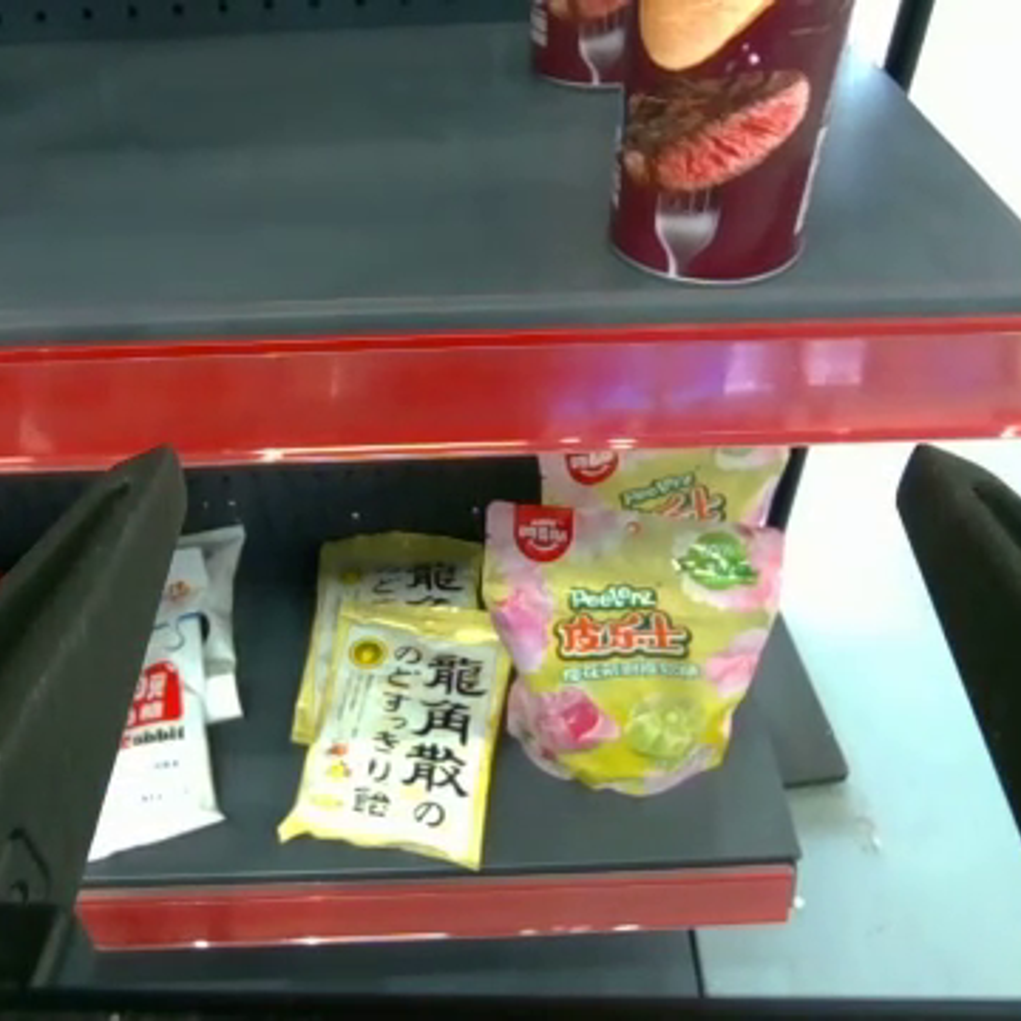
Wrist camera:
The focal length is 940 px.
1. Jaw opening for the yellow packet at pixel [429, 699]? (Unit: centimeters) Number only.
11.7
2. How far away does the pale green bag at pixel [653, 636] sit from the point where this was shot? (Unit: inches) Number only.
21.8
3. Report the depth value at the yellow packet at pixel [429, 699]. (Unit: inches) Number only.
25.8
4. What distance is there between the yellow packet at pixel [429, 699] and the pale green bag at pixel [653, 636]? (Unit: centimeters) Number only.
18.0
